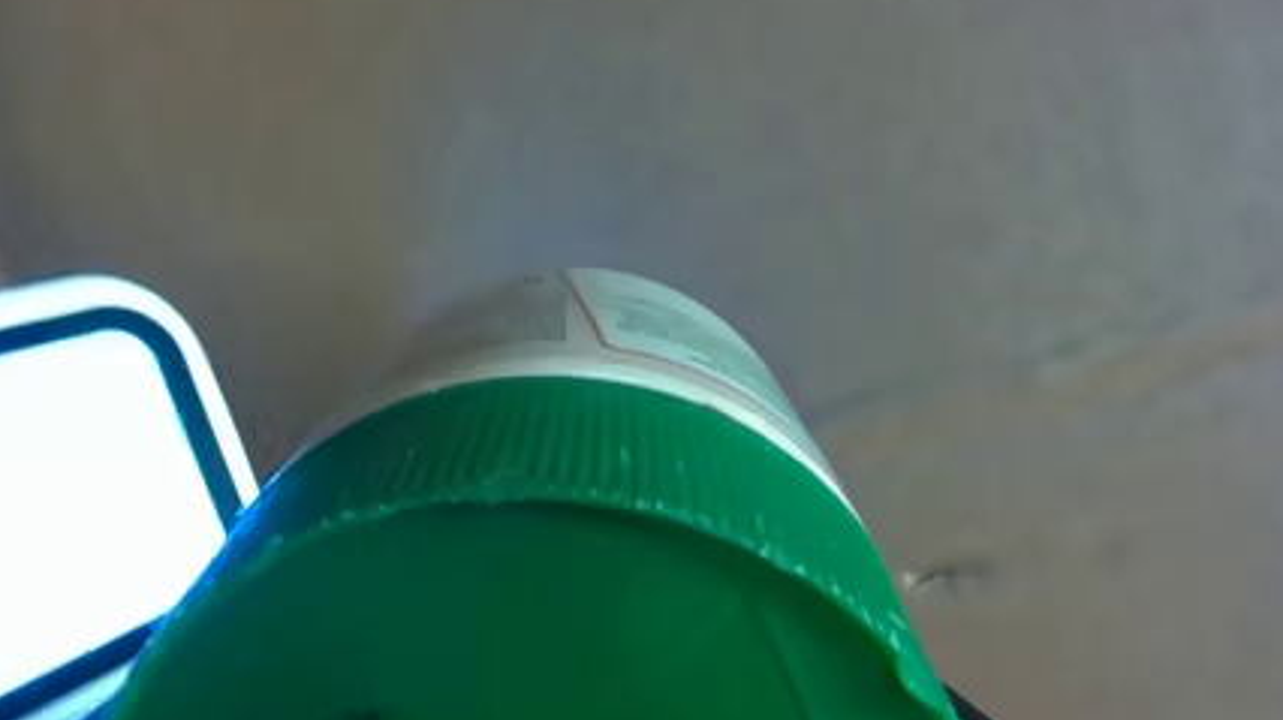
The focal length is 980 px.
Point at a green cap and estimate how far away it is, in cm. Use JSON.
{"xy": [534, 688], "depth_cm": 6.3}
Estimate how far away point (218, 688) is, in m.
0.063
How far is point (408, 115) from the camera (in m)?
0.259
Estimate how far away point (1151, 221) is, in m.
0.203
